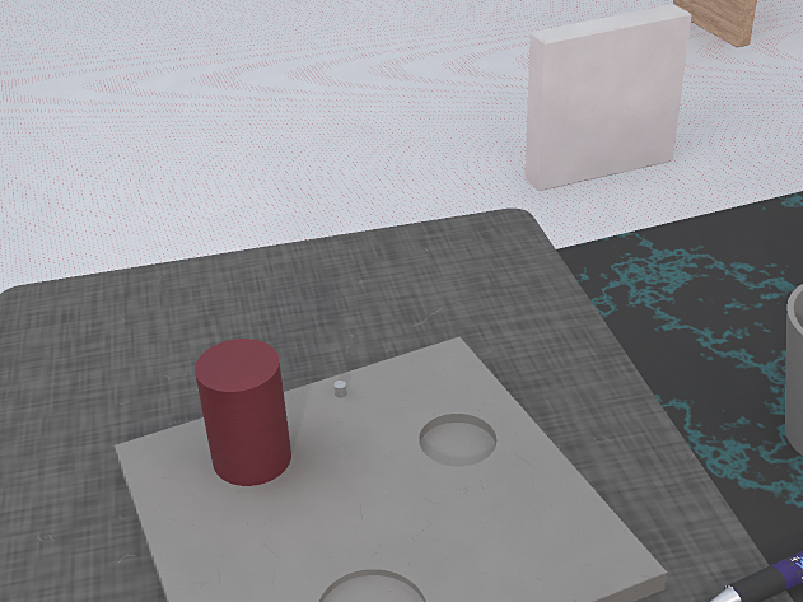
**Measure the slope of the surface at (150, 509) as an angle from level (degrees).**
~0°.

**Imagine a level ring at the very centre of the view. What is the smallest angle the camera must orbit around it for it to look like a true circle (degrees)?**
~55°.

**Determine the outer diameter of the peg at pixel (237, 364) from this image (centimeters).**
~4 cm.

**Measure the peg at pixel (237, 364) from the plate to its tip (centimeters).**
~6 cm.

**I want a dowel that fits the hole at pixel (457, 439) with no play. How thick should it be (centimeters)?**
~4 cm.

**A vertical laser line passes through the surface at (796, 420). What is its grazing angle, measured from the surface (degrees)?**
~9°.

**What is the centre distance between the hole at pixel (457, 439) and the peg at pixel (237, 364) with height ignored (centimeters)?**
~11 cm.

